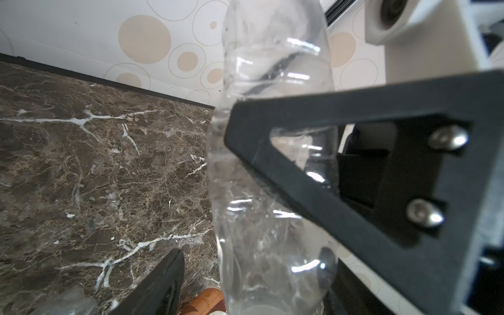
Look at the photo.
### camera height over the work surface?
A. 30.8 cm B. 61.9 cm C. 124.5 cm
A

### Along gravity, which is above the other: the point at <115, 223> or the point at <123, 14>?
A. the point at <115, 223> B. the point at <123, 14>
B

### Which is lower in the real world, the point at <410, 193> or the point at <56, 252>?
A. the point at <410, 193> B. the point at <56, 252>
B

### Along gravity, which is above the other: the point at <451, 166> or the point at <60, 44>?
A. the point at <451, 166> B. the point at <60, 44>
A

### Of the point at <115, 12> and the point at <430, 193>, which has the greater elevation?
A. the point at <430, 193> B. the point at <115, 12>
A

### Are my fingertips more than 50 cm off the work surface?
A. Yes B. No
B

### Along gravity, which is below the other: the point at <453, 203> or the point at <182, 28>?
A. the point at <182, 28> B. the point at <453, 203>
A

